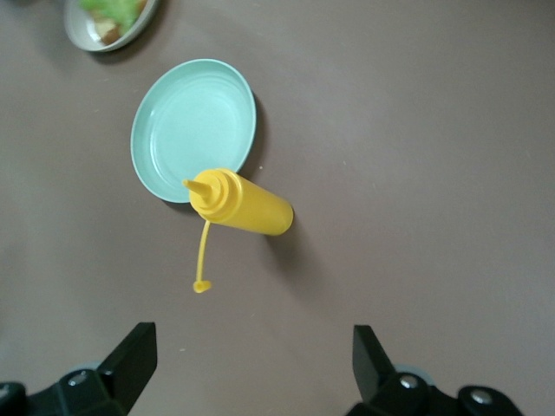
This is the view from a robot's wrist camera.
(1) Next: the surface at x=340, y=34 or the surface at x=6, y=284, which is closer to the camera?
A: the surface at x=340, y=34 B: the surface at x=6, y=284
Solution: A
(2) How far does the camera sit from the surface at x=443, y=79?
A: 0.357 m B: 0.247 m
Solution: A
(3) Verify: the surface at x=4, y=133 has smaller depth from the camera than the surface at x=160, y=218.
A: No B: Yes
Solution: A
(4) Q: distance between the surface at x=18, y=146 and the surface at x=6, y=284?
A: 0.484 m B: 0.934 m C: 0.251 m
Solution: C
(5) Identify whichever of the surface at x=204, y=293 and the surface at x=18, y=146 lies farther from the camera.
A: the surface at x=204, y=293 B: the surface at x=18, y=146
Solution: B
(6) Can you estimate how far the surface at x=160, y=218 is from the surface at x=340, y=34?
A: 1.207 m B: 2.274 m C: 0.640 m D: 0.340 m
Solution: D
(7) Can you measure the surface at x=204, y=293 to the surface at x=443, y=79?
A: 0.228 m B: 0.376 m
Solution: B
